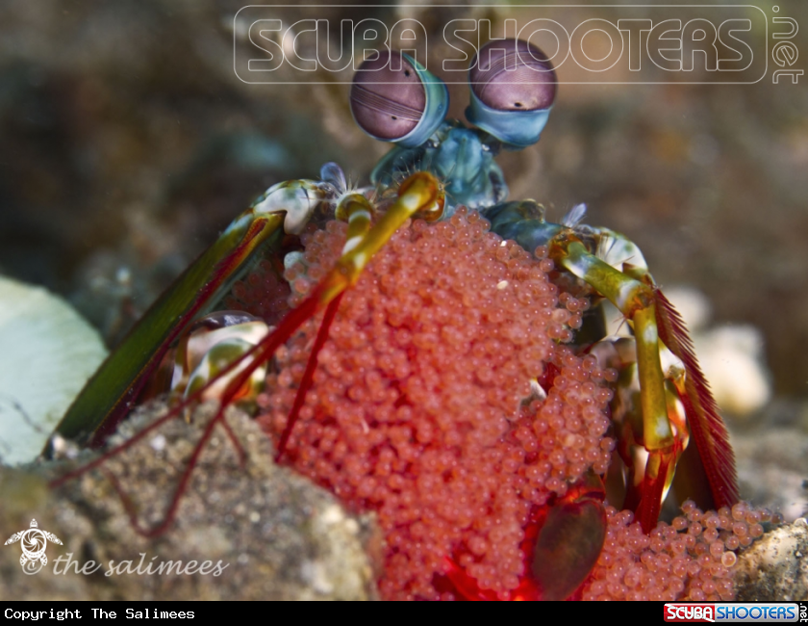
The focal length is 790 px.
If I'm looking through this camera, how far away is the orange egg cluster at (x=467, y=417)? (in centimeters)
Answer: Roughly 6.5 centimeters.
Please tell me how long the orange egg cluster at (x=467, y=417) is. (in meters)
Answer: Roughly 0.048 meters.
